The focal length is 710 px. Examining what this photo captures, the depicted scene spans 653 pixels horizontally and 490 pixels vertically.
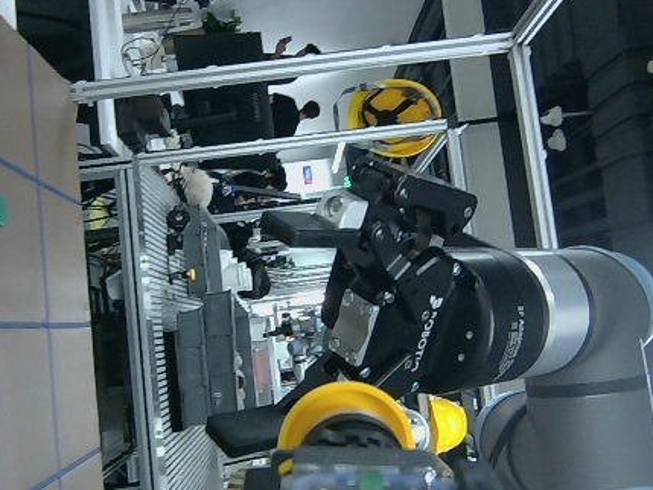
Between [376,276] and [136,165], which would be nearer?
[376,276]

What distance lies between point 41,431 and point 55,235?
0.348m

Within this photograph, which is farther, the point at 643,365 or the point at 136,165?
the point at 136,165

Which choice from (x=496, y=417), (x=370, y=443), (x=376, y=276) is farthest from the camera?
(x=496, y=417)

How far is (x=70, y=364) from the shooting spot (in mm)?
1230

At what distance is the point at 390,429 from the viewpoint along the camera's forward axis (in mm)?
175

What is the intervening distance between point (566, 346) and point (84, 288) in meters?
1.150

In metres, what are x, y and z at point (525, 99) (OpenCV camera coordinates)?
(0.394, -0.287, 1.409)

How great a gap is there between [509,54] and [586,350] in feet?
3.730

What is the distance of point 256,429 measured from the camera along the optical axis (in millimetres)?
287

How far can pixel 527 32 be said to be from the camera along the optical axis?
53.04 inches

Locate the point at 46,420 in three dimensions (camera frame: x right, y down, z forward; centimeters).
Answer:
(-43.9, 27.6, 109.3)

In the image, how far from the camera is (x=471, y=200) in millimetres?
309

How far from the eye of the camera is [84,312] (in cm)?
134.1

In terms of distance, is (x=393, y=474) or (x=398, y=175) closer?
(x=393, y=474)

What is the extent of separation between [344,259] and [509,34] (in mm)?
1233

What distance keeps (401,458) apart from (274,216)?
134 mm

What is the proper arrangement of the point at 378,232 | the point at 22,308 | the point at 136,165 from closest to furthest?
the point at 378,232 → the point at 22,308 → the point at 136,165

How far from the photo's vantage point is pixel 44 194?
3.950 ft

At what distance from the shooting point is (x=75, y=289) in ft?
4.290

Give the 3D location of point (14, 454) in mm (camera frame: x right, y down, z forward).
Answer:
(-428, 288, 956)

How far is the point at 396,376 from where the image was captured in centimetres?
31.4

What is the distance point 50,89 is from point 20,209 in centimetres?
31.9
